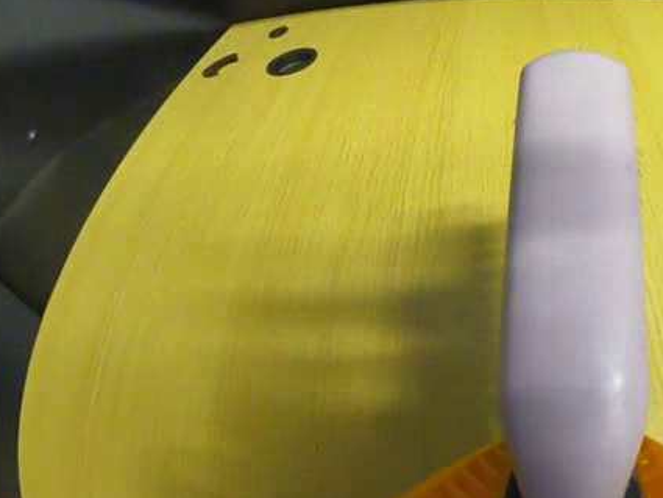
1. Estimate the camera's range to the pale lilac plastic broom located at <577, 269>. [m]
Roughly 0.098 meters.
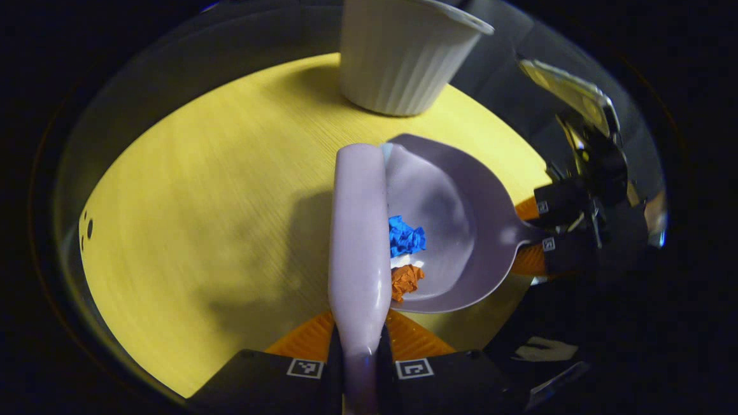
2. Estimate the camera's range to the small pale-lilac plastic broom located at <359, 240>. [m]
Roughly 0.110 meters.
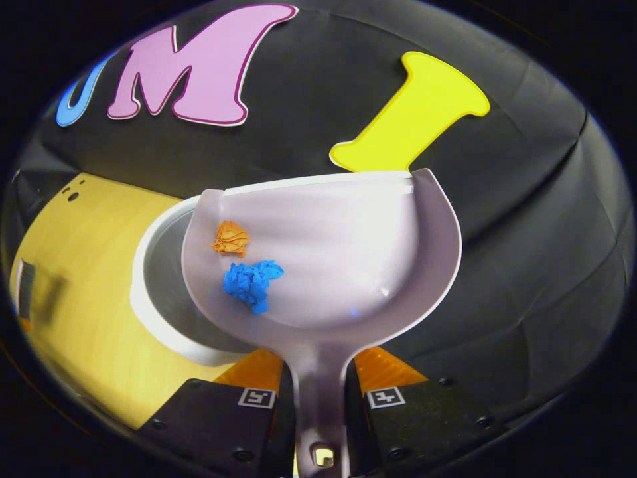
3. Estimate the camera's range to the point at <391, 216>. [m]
Roughly 0.164 meters.
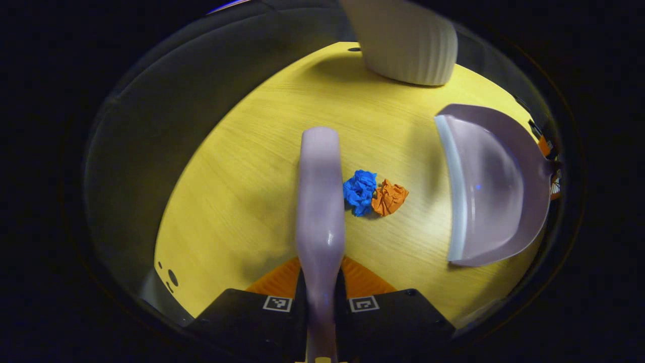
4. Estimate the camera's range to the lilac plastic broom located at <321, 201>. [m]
Roughly 0.110 meters.
